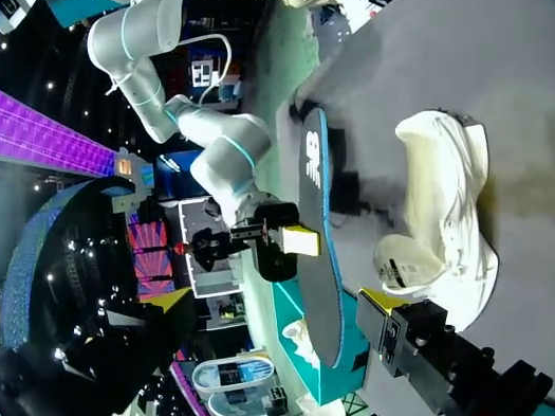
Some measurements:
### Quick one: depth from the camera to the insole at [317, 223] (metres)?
0.195

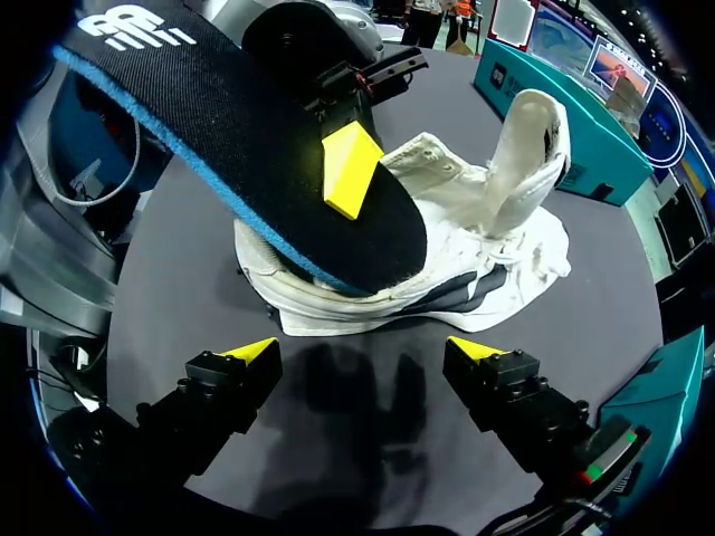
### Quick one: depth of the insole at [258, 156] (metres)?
0.066

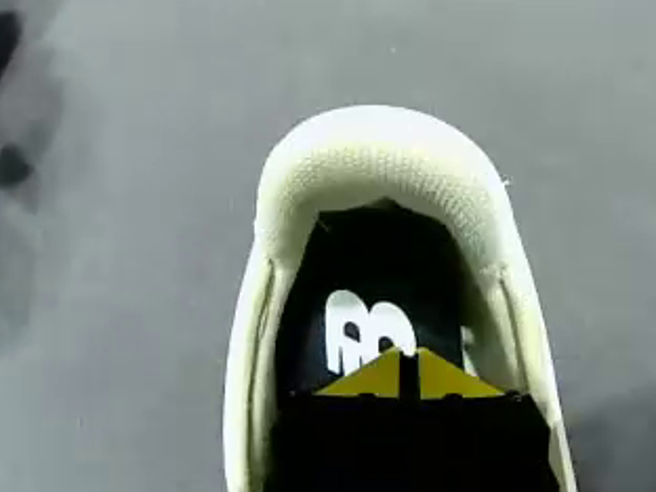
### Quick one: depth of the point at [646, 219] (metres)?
0.171

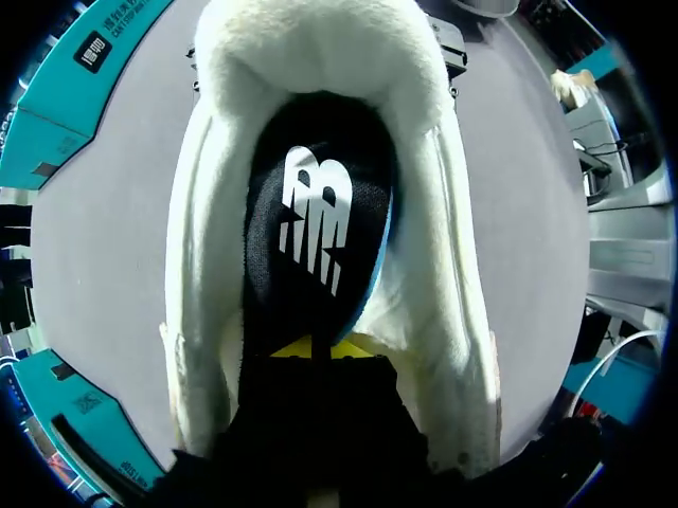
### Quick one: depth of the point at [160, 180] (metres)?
0.127

